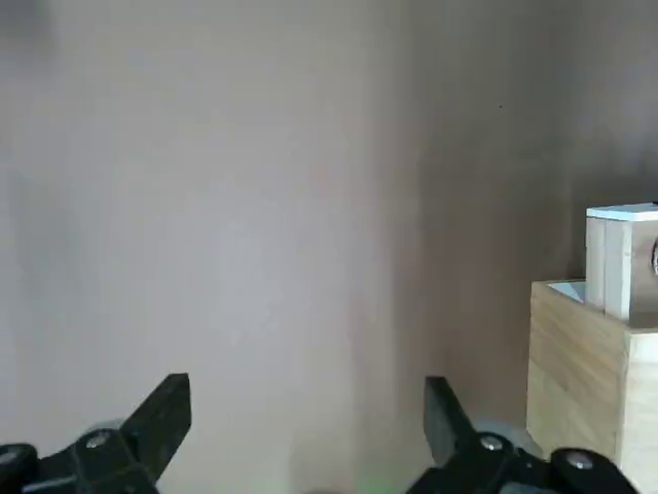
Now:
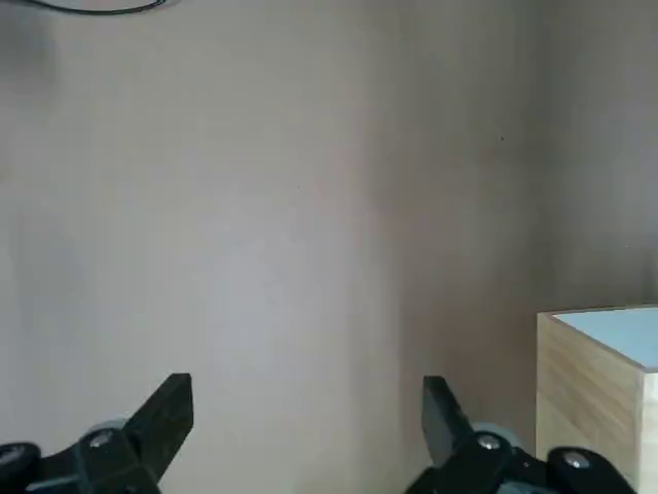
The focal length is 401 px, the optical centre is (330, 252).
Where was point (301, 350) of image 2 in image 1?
[299, 316]
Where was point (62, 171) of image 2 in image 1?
[61, 135]
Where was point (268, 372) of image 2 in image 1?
[266, 336]
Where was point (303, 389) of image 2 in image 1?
[301, 354]
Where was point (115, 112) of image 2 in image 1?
[113, 76]
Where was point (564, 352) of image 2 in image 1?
[556, 319]
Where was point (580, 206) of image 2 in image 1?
[578, 175]
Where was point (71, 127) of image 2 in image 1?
[69, 90]
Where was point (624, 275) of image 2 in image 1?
hidden
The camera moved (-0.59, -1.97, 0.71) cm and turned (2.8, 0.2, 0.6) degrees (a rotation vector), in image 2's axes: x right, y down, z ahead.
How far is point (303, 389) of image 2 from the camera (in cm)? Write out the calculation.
Same point in image 1: (301, 354)
Lens distortion: small
With the camera's turn undone = (301, 354) rotated by (-2.8, -0.2, -0.6) degrees = (300, 375)
Disparity in y = 375 − 389 = -14 px
Pixels from centre = 375 − 252 = 123 px
Depth = (focal length × move down − pixels from centre × move ahead) / disparity = (401 × (-1.97) − 123 × 0.71) / (-14) = (-789.97 − 87.33) / (-14) = -877.3 / (-14) = 62.7 cm
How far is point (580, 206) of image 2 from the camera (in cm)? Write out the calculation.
Same point in image 1: (578, 175)
Lens distortion: small
With the camera's turn undone = (578, 175) rotated by (-2.8, -0.2, -0.6) degrees = (573, 193)
Disparity in y = 193 − 206 = -13 px
Pixels from centre = 193 − 252 = -59 px
Depth = (focal length × move down − pixels from centre × move ahead) / disparity = (401 × (-1.97) − (-59) × 0.71) / (-13) = (-789.97 − (-41.89)) / (-13) = -748.08 / (-13) = 57.5 cm
